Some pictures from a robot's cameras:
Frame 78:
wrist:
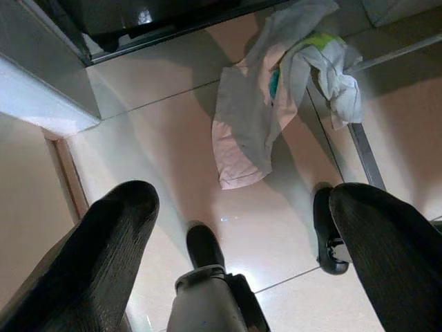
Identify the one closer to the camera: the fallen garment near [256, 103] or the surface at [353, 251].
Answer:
The surface at [353, 251]
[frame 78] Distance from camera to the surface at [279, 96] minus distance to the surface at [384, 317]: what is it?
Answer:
0.55 m
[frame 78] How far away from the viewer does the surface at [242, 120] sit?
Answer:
0.63 m
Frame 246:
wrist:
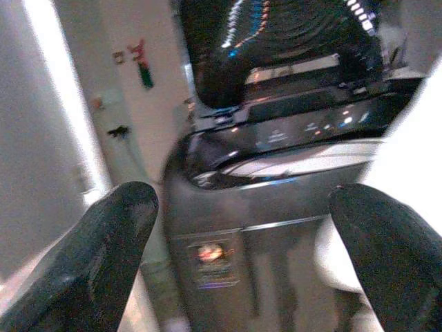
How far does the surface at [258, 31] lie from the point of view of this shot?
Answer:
0.63 m
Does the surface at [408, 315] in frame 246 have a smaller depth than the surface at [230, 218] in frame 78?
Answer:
Yes
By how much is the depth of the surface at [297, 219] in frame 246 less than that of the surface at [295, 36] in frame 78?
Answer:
0.27 m
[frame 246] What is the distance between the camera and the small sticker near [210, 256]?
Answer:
0.34 m
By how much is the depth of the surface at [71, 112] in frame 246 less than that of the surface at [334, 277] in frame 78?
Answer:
0.35 m
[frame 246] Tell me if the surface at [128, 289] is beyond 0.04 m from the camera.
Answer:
Yes
